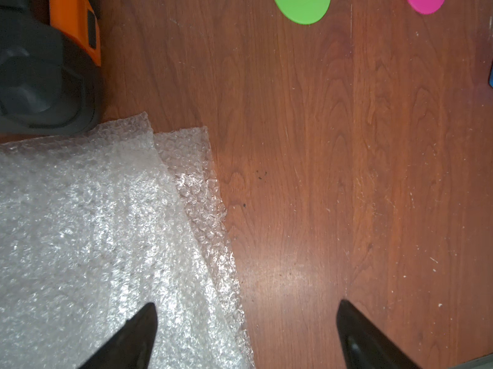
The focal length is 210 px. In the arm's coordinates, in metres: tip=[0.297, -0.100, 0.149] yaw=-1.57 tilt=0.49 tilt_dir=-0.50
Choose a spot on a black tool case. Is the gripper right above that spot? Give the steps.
Black tool case: pixel (15, 70)
Where the gripper would land: (219, 233)
Gap right in the image ≈ -0.119 m
Gap up in the image ≈ 0.111 m
Image right, in the arm's axes = (cos(yaw), sin(yaw)) = (cos(-1.57), sin(-1.57)) = (0.001, -1.000)
Image up, in the arm's axes = (-sin(yaw), cos(yaw)) = (1.000, 0.001)
Move = gap right · image right + gap up · image up = -0.119 · (0.001, -1.000) + 0.111 · (1.000, 0.001) = (0.111, 0.119) m
New position = tip + move = (0.297, -0.100) + (0.111, 0.119) = (0.408, 0.019) m
Length of the move = √(0.111² + 0.119²) = 0.163 m
Lined up (within 0.02 m)? 0.163 ≥ 0.02, so no
